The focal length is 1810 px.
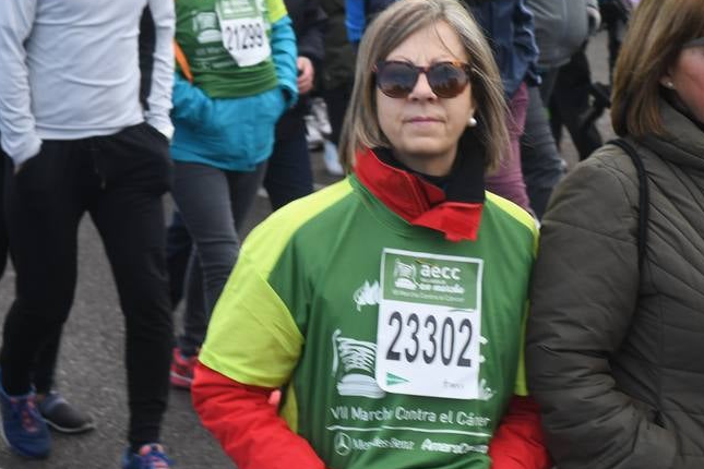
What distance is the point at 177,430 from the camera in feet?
21.3

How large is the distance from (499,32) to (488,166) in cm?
338

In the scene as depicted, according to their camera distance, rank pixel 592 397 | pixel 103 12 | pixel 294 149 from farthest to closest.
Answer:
pixel 294 149 → pixel 103 12 → pixel 592 397

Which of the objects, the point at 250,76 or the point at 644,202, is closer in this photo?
the point at 644,202

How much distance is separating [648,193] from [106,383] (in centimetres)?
424

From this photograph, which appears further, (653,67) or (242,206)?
(242,206)

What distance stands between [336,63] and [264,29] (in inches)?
79.2

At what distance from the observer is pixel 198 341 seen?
6971mm

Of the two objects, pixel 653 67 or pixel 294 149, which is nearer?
pixel 653 67

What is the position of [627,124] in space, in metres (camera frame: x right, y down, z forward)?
(0.50, -0.20, 3.25)

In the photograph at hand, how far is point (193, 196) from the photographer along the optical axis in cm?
633

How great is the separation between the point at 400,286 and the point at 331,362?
176 mm

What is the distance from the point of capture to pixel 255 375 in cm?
310

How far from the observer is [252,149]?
20.8 ft

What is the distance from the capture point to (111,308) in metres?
8.07

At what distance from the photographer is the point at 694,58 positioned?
3.20m

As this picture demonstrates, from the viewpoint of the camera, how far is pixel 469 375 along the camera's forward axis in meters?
3.11

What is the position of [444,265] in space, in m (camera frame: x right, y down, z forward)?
(0.16, 0.05, 3.12)

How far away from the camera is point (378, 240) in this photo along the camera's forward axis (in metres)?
3.12

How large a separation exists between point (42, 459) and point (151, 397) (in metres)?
0.66

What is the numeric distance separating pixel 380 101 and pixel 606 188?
0.42 metres

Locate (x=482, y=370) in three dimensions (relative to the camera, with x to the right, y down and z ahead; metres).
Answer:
(0.23, 0.23, 3.12)

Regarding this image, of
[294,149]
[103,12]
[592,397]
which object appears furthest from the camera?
[294,149]
